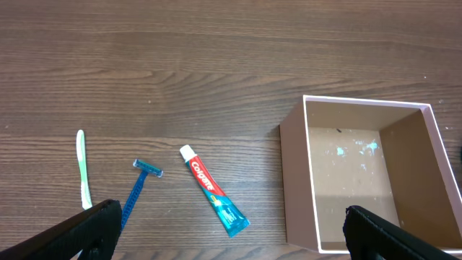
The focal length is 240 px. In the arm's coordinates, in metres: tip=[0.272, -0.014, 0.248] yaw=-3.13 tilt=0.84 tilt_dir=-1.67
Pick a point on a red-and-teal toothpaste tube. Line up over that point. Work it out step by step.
Red-and-teal toothpaste tube: pixel (214, 200)
Going straight down, the gripper lands at: (208, 220)
Error right in the image: about 0.006 m
Error up in the image: about 0.026 m
Image right, in the arm's axes = (cos(yaw), sin(yaw)) = (cos(-3.13), sin(-3.13)) = (-1.000, -0.012)
Image up, in the arm's axes = (-sin(yaw), cos(yaw)) = (0.012, -1.000)
Move = error right * image right + error up * image up = 0.006 * (-1.000, -0.012) + 0.026 * (0.012, -1.000) = (-0.006, -0.026) m
Target = tip + move = (0.272, -0.014) + (-0.006, -0.026) = (0.266, -0.040) m
Length of the move = sqrt((-0.006)^2 + (-0.026)^2) = 0.027 m
Lined up before the move (within 0.02 m)? 0.027 >= 0.02, so no
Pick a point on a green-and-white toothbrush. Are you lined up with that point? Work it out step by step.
Green-and-white toothbrush: pixel (84, 170)
Going straight down, the gripper lands at: (208, 220)
Error right in the image: about -0.180 m
Error up in the image: about 0.065 m
Image right, in the arm's axes = (cos(yaw), sin(yaw)) = (cos(-3.13), sin(-3.13)) = (-1.000, -0.012)
Image up, in the arm's axes = (-sin(yaw), cos(yaw)) = (0.012, -1.000)
Move = error right * image right + error up * image up = -0.180 * (-1.000, -0.012) + 0.065 * (0.012, -1.000) = (0.181, -0.063) m
Target = tip + move = (0.272, -0.014) + (0.181, -0.063) = (0.453, -0.077) m
Length of the move = sqrt(0.181^2 + (-0.063)^2) = 0.192 m
Lined up (within 0.02 m)? 0.192 >= 0.02, so no
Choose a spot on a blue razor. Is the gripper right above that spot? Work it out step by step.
Blue razor: pixel (137, 191)
Going straight down, the gripper lands at: (208, 220)
Error right in the image: about -0.103 m
Error up in the image: about 0.037 m
Image right, in the arm's axes = (cos(yaw), sin(yaw)) = (cos(-3.13), sin(-3.13)) = (-1.000, -0.012)
Image up, in the arm's axes = (-sin(yaw), cos(yaw)) = (0.012, -1.000)
Move = error right * image right + error up * image up = -0.103 * (-1.000, -0.012) + 0.037 * (0.012, -1.000) = (0.103, -0.036) m
Target = tip + move = (0.272, -0.014) + (0.103, -0.036) = (0.375, -0.050) m
Length of the move = sqrt(0.103^2 + (-0.036)^2) = 0.109 m
Lined up (within 0.02 m)? 0.109 >= 0.02, so no
